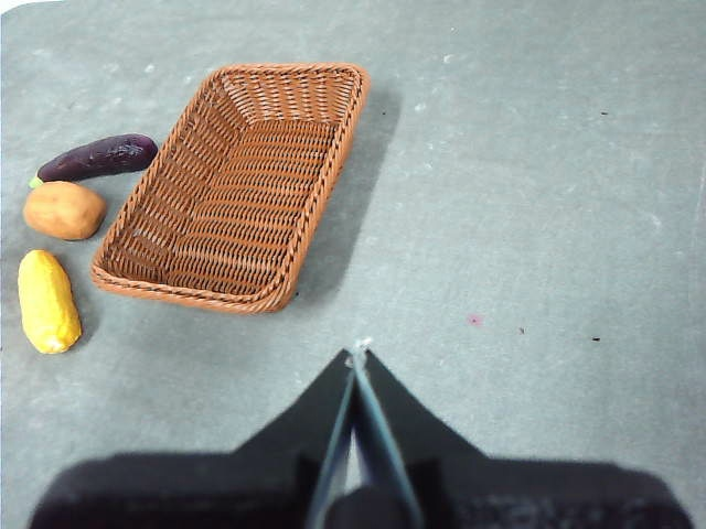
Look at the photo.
point-to-point distance the purple eggplant at (x=97, y=158)–the brown-orange potato at (x=65, y=211) ... 9.0 centimetres.
the bumpy yellow vegetable at (x=47, y=301) depth estimate ... 45.7 centimetres.
the purple eggplant at (x=97, y=158) observed depth ... 56.7 centimetres.
viewer distance to the brown-orange potato at (x=65, y=211) ... 50.6 centimetres.
estimated depth of the spot at pixel (x=634, y=359) ... 36.2 centimetres.
shallower of the spot at pixel (x=528, y=392) and the spot at pixel (x=427, y=43) ... The spot at pixel (x=528, y=392).
measured distance the spot at pixel (x=634, y=359) to the bumpy yellow vegetable at (x=47, y=301) ... 49.5 centimetres.
